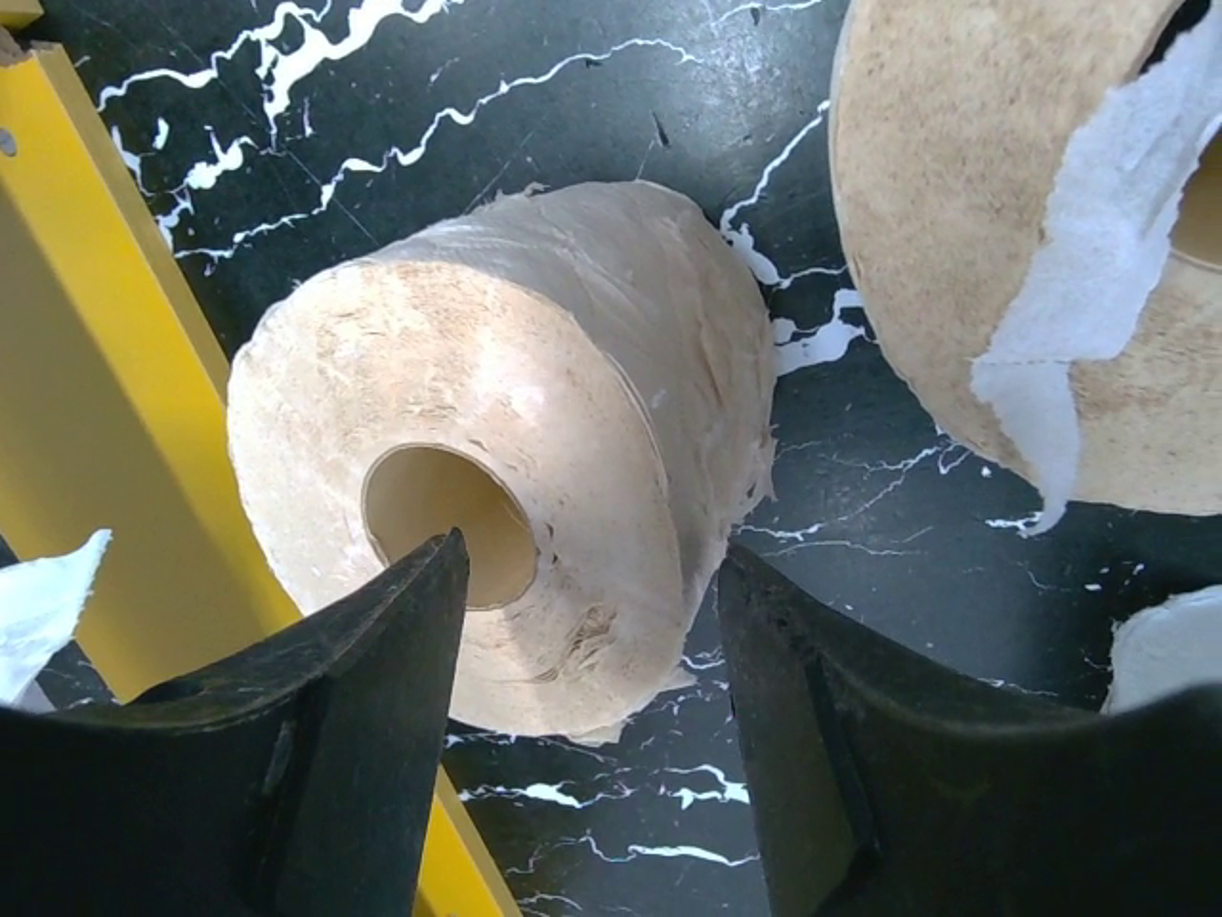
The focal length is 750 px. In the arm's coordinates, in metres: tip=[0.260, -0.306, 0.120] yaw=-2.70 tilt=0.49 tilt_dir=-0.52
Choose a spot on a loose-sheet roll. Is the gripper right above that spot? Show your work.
Loose-sheet roll: at (541, 377)
Where the gripper would land: (587, 558)
Gap right in the image: about -0.008 m
Gap up in the image: about 0.038 m
Image right, in the arm's axes = (cos(yaw), sin(yaw)) = (cos(-2.70), sin(-2.70)) = (-0.904, -0.427)
Image up, in the arm's axes = (-sin(yaw), cos(yaw)) = (0.427, -0.904)
Move = gap right * image right + gap up * image up = -0.008 * (-0.904, -0.427) + 0.038 * (0.427, -0.904) = (0.023, -0.031) m
Target = tip + move = (0.260, -0.306) + (0.023, -0.031) = (0.283, -0.337) m
Length of the move = sqrt(0.023^2 + (-0.031)^2) = 0.039 m
Lined up (within 0.02 m)? 0.039 >= 0.02, so no
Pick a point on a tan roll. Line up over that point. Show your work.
Tan roll: at (1012, 161)
Where the gripper would land: (587, 558)
Gap right in the image: about 0.059 m
Gap up in the image: about 0.076 m
Image right, in the arm's axes = (cos(yaw), sin(yaw)) = (cos(-2.70), sin(-2.70)) = (-0.904, -0.427)
Image up, in the arm's axes = (-sin(yaw), cos(yaw)) = (0.427, -0.904)
Move = gap right * image right + gap up * image up = 0.059 * (-0.904, -0.427) + 0.076 * (0.427, -0.904) = (-0.021, -0.094) m
Target = tip + move = (0.260, -0.306) + (-0.021, -0.094) = (0.239, -0.400) m
Length of the move = sqrt((-0.021)^2 + (-0.094)^2) = 0.096 m
Lined up before moving (within 0.02 m)? 0.096 >= 0.02, so no
